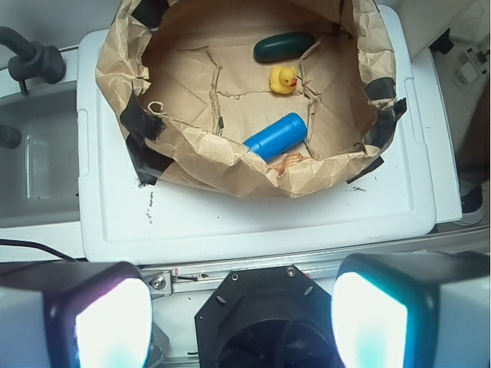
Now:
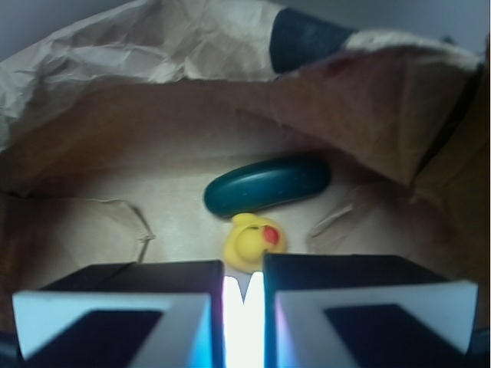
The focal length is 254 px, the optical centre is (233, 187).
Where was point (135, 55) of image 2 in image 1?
out of view
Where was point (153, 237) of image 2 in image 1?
[221, 68]
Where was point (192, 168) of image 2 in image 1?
[240, 32]
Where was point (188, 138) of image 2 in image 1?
[240, 14]
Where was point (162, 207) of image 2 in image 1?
[224, 53]
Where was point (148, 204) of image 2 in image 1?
[216, 52]
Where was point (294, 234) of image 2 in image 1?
[292, 64]
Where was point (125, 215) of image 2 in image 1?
[204, 58]
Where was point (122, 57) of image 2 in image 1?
out of view
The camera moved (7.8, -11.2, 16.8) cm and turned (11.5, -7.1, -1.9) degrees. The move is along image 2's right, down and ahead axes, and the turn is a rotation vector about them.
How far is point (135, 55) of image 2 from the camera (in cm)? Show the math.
In image 1: out of view, so can't triangulate
Estimated depth ≈ 8.6 cm
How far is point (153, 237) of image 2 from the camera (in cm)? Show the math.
In image 1: (221, 68)
Lens distortion: small
With the camera's turn undone = (221, 68) rotated by (-11.5, 7.1, 1.9) degrees = (255, 126)
Parallax in y = 126 - 237 = -111 px
Pixels from centre = 126 - 187 = -61 px
Depth = (focal length × move down - pixels from centre × move ahead) / parallax = (254 × (-11.2) - (-61) × 16.8) / (-111) = (-2844.8 - (-1024.8)) / (-111) = -1820 / (-111) = 16.4 cm
